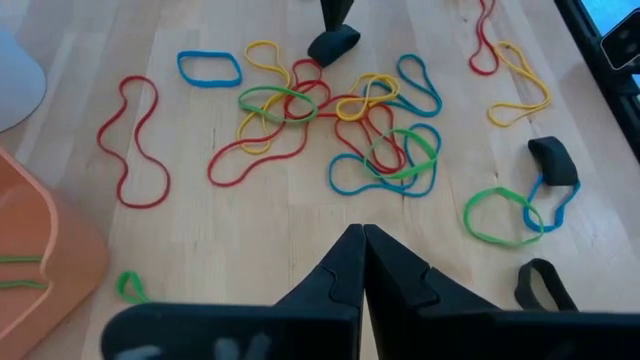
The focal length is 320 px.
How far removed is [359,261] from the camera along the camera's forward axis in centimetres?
7.7

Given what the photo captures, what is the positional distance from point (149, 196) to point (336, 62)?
0.723 feet

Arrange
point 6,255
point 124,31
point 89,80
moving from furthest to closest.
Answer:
1. point 124,31
2. point 89,80
3. point 6,255

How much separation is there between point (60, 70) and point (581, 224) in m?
0.504

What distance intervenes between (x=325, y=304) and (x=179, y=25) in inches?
15.15

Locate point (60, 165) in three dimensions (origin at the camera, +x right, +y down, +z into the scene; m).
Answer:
(-0.224, -0.015, 0.274)

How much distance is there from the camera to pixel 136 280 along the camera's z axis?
0.776ft

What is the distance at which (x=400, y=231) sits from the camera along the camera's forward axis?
0.862 ft

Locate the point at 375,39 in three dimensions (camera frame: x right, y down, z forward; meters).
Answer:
(0.058, -0.158, 0.354)

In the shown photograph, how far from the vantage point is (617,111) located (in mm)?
325

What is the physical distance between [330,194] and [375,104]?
0.344ft

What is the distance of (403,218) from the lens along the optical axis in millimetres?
267

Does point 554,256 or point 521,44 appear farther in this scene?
point 521,44

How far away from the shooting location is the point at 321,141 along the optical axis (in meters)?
0.296

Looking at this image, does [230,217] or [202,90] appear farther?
[202,90]

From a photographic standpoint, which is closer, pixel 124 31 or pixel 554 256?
pixel 554 256

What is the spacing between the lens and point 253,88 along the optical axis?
0.314 meters

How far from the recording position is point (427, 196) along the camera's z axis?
0.908 ft

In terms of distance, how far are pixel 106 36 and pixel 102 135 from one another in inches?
5.00

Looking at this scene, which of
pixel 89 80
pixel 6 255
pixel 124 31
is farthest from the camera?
pixel 124 31

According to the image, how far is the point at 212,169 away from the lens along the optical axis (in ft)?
0.915

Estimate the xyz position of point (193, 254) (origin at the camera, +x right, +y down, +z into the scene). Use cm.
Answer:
(-9.9, 5.4, 24.8)

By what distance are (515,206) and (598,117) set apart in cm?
14.8
